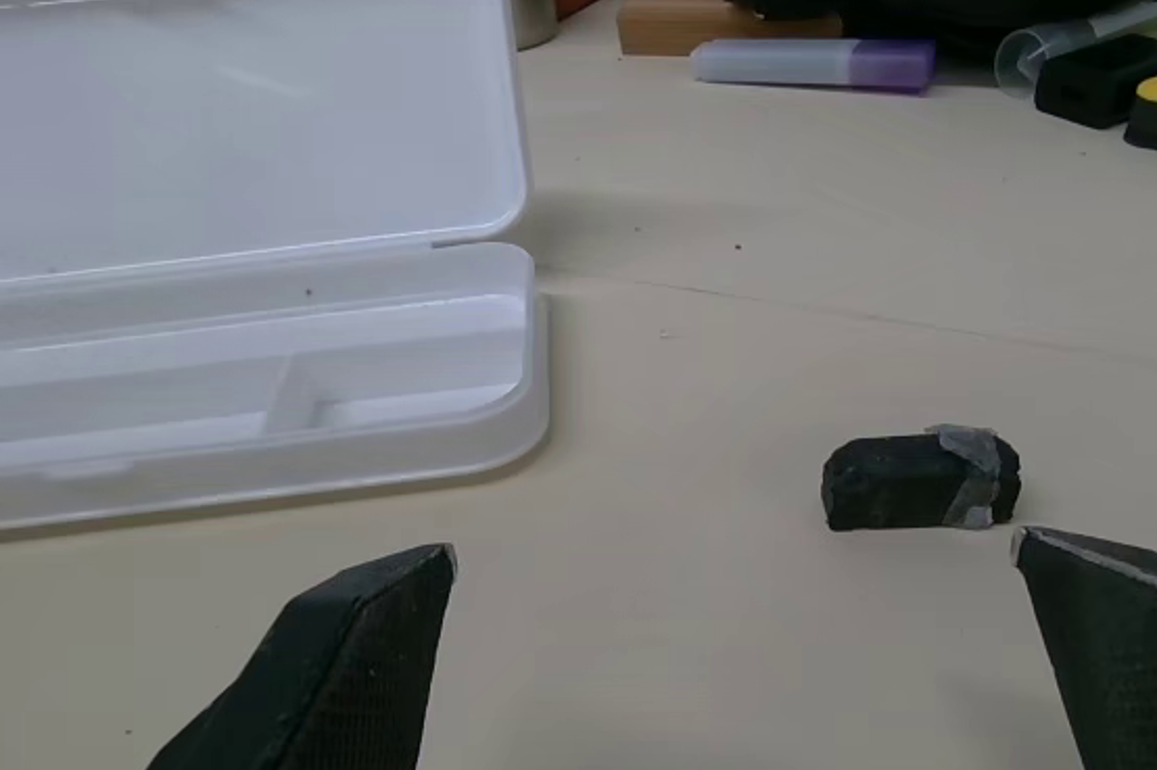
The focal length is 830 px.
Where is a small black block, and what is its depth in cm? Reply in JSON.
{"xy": [924, 483], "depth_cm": 17.2}
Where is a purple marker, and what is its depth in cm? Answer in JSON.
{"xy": [809, 63], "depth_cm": 38.8}
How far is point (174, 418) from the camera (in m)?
0.23
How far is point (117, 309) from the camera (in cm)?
26.0
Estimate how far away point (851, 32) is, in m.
0.40
